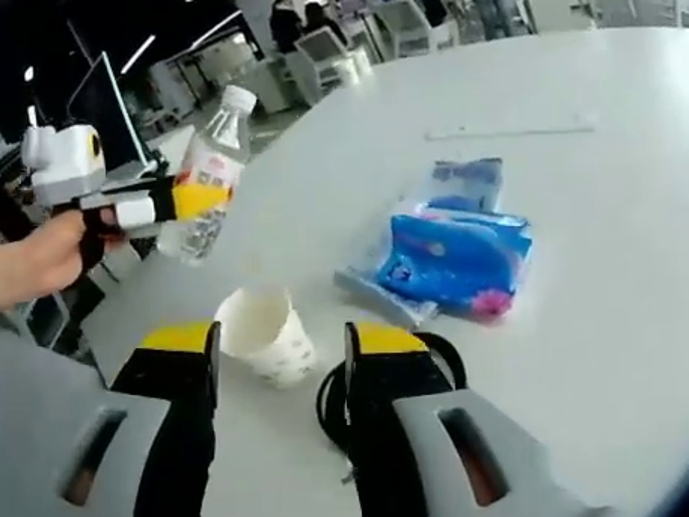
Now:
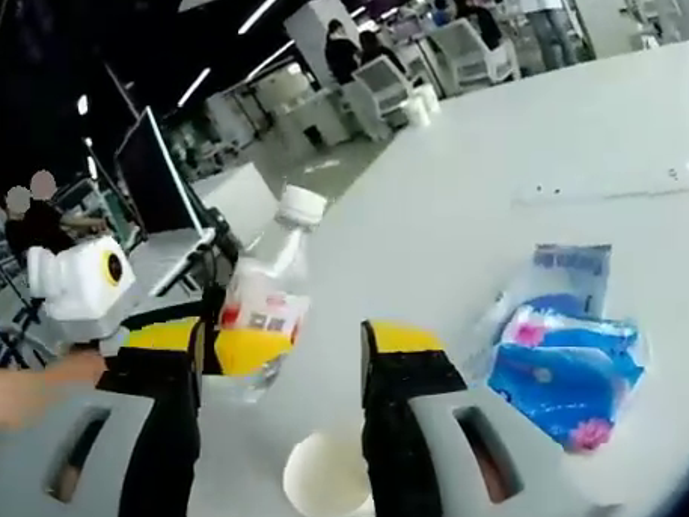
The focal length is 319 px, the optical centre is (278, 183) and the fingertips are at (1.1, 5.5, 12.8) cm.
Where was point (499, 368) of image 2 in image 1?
[396, 246]
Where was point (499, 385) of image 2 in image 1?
[397, 261]
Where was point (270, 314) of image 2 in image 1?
[213, 173]
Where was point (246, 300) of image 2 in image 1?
[195, 163]
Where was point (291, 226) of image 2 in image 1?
[230, 111]
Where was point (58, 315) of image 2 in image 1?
[46, 179]
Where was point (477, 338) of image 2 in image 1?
[378, 227]
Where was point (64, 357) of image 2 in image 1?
[45, 222]
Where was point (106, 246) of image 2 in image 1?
[89, 129]
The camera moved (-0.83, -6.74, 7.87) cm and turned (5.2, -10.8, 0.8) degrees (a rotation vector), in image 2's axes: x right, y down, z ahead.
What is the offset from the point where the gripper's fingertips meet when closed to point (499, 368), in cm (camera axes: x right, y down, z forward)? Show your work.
Same point in image 1: (396, 246)
Lens distortion: too large to triangulate
Depth by eye ≈ 17.3 cm
Right of the camera ≈ 17.4 cm
Down from the camera ≈ 14.5 cm
Offset = (right, down, depth) − fingertips = (17.4, 14.5, 17.3) − (1.1, 5.5, 12.8) = (16.3, 9.0, 4.5) cm
Between the fingers? no
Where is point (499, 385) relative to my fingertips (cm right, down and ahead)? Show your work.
Same point in image 1: (397, 261)
Lens distortion: too large to triangulate
Depth by eye ≈ 16.6 cm
Right of the camera ≈ 17.4 cm
Down from the camera ≈ 15.8 cm
Offset = (right, down, depth) − fingertips = (17.4, 15.8, 16.6) − (1.1, 5.5, 12.8) = (16.3, 10.3, 3.8) cm
Between the fingers? no
